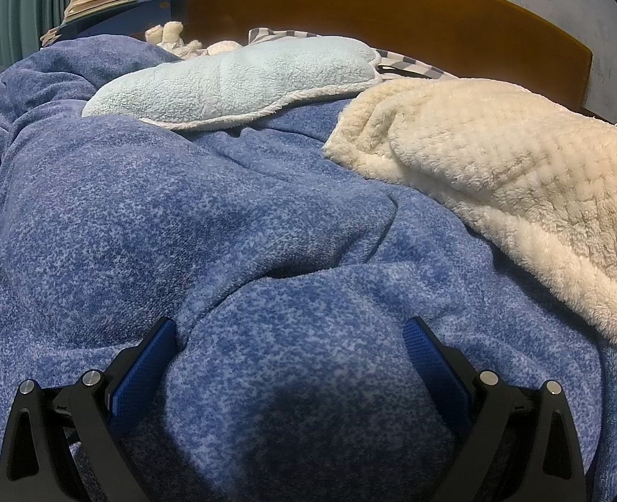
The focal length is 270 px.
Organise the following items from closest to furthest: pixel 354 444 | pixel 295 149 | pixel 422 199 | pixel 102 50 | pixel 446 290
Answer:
pixel 354 444
pixel 446 290
pixel 422 199
pixel 295 149
pixel 102 50

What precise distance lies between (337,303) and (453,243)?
95 millimetres

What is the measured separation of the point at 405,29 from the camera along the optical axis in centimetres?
43.7

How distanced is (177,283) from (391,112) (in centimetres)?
21.0

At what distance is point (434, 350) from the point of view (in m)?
0.09

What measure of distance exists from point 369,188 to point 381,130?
0.230 ft

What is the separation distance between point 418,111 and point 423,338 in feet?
0.61

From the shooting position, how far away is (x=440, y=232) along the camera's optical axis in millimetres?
159

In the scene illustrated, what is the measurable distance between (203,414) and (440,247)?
0.490 feet

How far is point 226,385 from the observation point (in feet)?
0.26

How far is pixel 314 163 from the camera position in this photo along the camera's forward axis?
227mm

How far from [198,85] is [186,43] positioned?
0.75m

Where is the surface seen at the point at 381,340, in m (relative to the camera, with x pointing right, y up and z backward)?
(0.029, -0.035, -0.101)

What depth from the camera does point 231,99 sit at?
0.927 feet

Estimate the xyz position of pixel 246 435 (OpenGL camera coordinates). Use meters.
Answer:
(-0.018, -0.057, -0.068)

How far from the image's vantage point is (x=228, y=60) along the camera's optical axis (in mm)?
301

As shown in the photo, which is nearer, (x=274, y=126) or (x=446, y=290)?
(x=446, y=290)

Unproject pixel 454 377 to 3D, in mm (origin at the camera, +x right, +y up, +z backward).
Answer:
(49, -42, -73)

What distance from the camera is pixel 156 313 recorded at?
0.361 feet

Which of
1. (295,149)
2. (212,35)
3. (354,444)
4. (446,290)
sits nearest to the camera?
(354,444)

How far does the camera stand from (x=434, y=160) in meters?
0.17

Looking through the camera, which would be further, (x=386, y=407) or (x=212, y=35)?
(x=212, y=35)

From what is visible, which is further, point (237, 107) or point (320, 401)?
point (237, 107)
